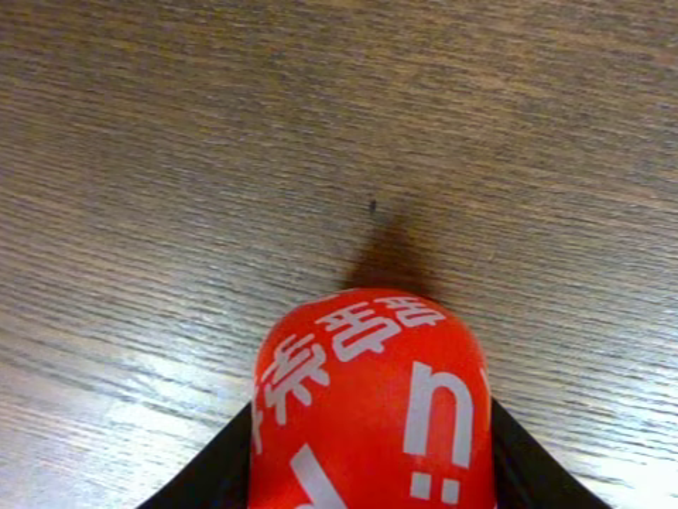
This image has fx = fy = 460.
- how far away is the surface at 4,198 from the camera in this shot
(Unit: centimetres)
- ~14.4 cm
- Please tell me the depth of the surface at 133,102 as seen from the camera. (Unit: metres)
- ~0.126 m
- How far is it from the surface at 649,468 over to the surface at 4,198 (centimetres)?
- ~19.9 cm
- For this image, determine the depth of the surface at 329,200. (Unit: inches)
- ~4.7 in
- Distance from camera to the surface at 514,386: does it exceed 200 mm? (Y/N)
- N
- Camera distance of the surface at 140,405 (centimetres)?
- ~15.2 cm
